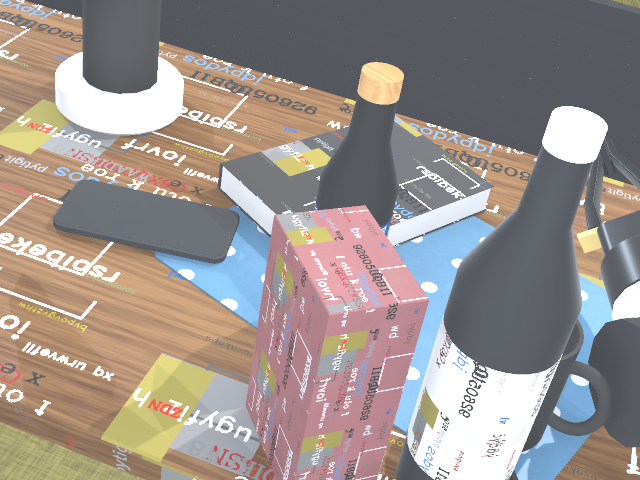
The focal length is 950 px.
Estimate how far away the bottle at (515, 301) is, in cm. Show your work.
True size: about 7.3 cm
Endpoints: (454, 283), (575, 320)
Size in pixels = sqrt((575 - 454)^2 + (320 - 283)^2) = 127 px
Depth = focal length * true size / size in pixels = 950 * 7.3 / 127 = 54.6 cm
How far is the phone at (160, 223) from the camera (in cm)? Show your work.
True size: about 15.6 cm
Endpoints: (63, 202), (232, 239)
Size in pixels = sqrt((232 - 63)^2 + (239 - 202)^2) = 173 px
Depth = focal length * true size / size in pixels = 950 * 15.6 / 173 = 85.7 cm
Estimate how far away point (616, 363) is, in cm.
68.7
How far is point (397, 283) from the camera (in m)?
0.569
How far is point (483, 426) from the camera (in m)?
0.590
